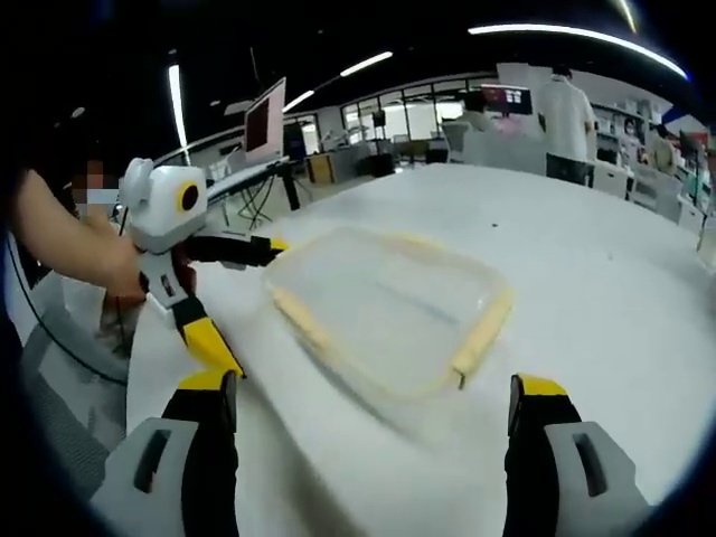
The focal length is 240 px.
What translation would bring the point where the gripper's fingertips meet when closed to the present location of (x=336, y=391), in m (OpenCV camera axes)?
(-0.034, 0.034, 0.036)

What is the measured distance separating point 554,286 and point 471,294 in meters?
0.105

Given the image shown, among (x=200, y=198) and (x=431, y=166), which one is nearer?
(x=200, y=198)

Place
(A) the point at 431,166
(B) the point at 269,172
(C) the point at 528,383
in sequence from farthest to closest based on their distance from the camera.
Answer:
(A) the point at 431,166
(B) the point at 269,172
(C) the point at 528,383

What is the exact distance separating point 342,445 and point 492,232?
0.349m

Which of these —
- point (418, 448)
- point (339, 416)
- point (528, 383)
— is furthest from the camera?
point (339, 416)

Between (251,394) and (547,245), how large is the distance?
0.408 metres

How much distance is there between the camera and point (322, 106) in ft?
15.591

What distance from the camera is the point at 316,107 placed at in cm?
471.6

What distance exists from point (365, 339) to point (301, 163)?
5.602 meters

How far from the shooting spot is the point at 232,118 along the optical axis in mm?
3966

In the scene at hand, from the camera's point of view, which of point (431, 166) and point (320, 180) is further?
point (320, 180)

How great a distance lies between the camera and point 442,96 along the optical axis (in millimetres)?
4176

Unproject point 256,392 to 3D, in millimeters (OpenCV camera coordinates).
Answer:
(-93, 101, 167)

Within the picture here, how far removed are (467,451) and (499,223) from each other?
36.1 centimetres

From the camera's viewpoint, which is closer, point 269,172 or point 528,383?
point 528,383

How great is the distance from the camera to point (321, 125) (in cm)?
495.0

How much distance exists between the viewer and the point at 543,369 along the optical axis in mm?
136

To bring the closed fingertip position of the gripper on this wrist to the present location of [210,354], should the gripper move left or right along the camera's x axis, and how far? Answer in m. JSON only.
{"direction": "left", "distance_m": 0.111}

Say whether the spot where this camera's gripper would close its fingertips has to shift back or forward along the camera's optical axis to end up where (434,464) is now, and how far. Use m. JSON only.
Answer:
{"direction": "back", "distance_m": 0.024}

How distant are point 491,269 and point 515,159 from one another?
105.1 cm

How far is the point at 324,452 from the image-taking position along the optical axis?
4.78 inches

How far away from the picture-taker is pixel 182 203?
0.482 feet

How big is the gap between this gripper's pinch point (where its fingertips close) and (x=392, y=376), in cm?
4.7

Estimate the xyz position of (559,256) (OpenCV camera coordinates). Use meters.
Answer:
(0.265, -0.022, 0.246)

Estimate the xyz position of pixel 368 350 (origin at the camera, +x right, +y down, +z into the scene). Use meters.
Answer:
(0.002, 0.066, 0.193)

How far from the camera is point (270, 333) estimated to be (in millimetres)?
228
